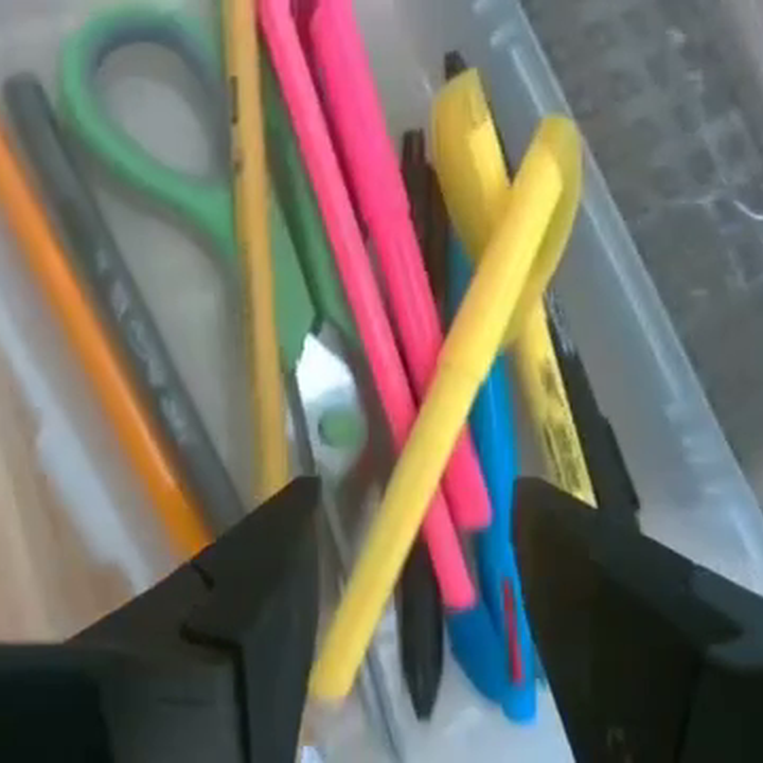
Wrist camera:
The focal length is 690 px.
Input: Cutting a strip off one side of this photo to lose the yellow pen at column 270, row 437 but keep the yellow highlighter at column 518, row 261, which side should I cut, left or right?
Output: Left
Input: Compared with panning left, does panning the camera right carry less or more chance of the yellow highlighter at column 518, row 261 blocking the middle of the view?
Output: More
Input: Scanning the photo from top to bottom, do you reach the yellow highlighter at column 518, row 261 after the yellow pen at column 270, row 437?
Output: No
